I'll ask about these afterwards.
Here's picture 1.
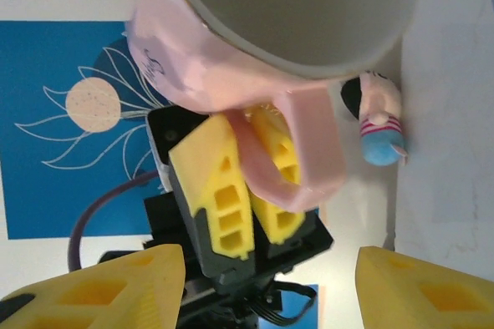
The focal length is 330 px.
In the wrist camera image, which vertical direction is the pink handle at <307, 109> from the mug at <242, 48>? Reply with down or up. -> down
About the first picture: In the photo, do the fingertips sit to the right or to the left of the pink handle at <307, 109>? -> left
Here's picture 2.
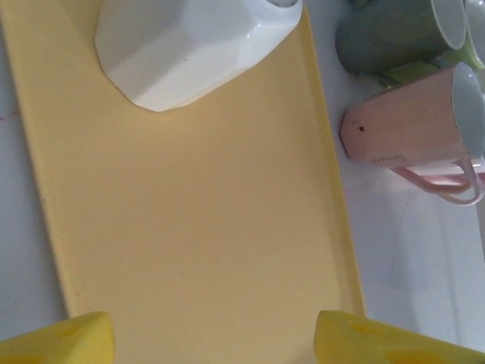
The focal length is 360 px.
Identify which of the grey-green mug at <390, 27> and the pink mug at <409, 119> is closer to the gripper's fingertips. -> pink mug
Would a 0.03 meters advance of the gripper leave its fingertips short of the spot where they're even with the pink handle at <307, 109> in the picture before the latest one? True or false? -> false
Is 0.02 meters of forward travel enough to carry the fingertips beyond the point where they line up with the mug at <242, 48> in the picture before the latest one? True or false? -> true
